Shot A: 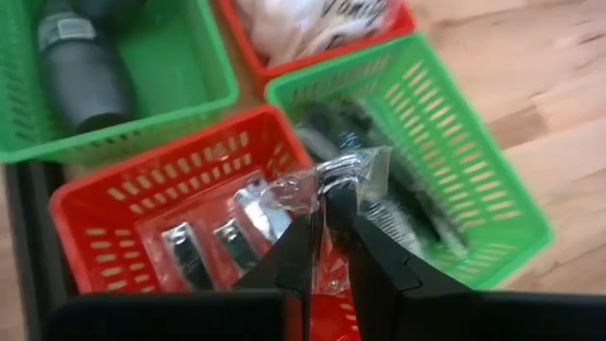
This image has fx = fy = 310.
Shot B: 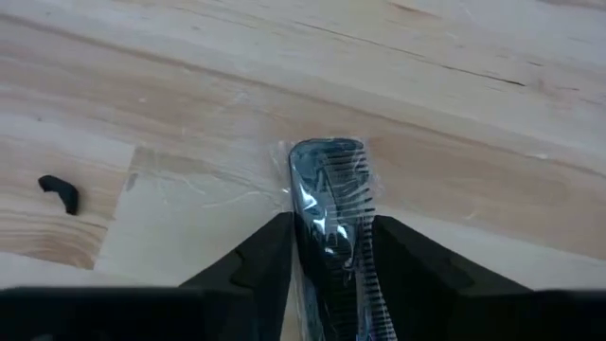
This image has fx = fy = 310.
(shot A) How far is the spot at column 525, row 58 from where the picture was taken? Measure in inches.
12 in
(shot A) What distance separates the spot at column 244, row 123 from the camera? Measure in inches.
6 in
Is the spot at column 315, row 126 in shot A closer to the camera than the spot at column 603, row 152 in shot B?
No
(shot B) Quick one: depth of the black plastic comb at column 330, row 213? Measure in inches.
4 in
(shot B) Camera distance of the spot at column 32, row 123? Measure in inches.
4 in
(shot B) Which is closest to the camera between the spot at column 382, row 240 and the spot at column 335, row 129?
The spot at column 382, row 240
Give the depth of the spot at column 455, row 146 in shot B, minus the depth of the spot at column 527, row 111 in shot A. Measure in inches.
-6 in
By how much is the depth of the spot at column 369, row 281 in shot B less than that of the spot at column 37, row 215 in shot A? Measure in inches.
3 in
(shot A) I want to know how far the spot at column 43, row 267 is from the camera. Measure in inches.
6 in
